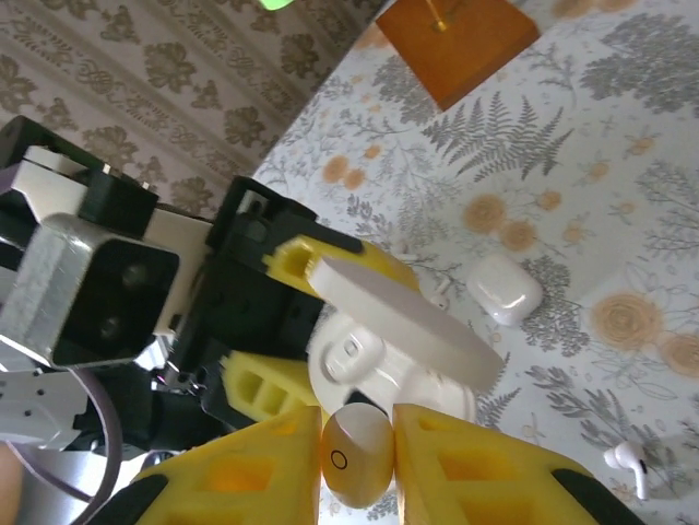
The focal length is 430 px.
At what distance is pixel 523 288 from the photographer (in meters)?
0.330

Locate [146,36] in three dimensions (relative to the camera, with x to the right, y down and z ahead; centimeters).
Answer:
(-26.9, -29.4, 55.0)

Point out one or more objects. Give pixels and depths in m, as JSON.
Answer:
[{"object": "closed pillow-shaped white case", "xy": [505, 291], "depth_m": 0.336}]

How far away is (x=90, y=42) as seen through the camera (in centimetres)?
52.2

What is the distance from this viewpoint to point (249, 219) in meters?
0.171

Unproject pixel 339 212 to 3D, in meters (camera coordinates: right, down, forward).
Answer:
(-0.016, -0.059, 0.507)

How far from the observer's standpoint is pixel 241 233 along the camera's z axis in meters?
0.171

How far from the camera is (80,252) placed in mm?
118

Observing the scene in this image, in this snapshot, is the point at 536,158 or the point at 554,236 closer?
the point at 554,236

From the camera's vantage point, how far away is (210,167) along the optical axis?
0.688 meters

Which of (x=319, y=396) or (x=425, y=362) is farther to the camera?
(x=319, y=396)

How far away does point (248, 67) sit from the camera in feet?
2.094

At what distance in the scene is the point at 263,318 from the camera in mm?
197

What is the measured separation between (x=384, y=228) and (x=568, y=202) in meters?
0.179

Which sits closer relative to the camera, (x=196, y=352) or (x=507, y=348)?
(x=196, y=352)

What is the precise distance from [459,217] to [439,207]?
26 millimetres

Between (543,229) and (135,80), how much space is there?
0.546 m

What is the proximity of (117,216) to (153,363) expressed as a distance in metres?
0.537
